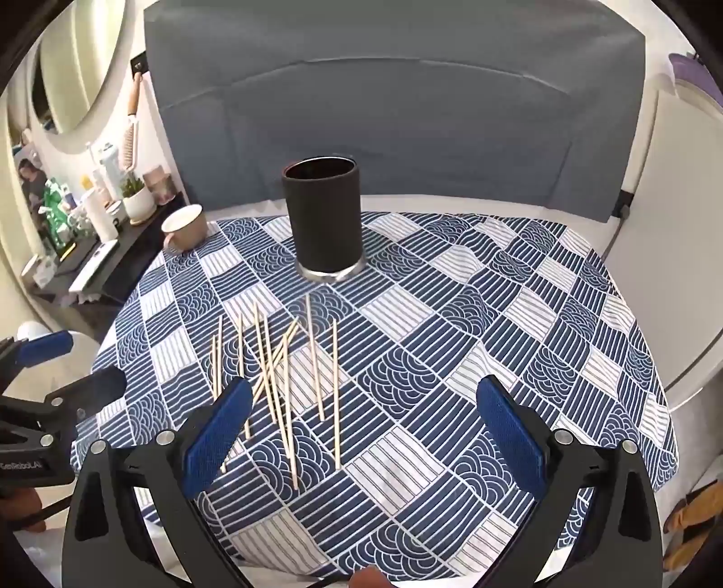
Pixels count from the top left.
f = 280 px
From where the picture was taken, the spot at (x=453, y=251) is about 46.5 cm away.
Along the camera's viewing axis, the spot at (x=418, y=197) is 59.6 cm out.
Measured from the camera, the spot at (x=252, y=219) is 56.0 cm away.
